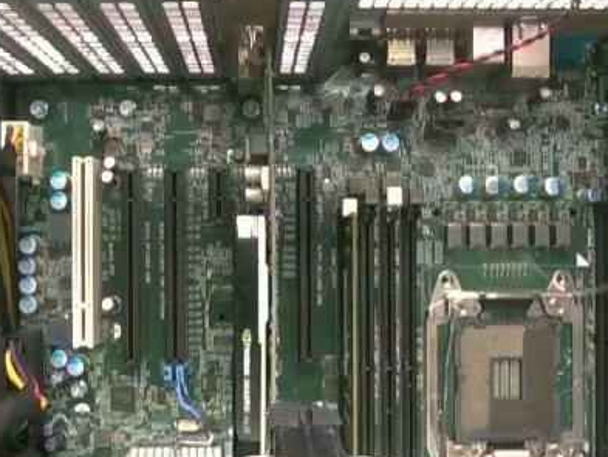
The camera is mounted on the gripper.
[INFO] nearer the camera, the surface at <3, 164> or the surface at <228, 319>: The surface at <3, 164>.
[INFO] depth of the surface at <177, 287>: 0.283 meters.
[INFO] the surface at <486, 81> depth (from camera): 0.290 meters.
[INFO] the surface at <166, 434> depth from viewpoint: 0.280 meters.
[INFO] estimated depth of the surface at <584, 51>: 0.295 meters.
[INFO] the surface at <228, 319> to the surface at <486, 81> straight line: 0.165 meters.
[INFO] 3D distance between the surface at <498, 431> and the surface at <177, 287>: 0.167 meters.
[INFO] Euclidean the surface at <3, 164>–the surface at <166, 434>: 0.141 meters.
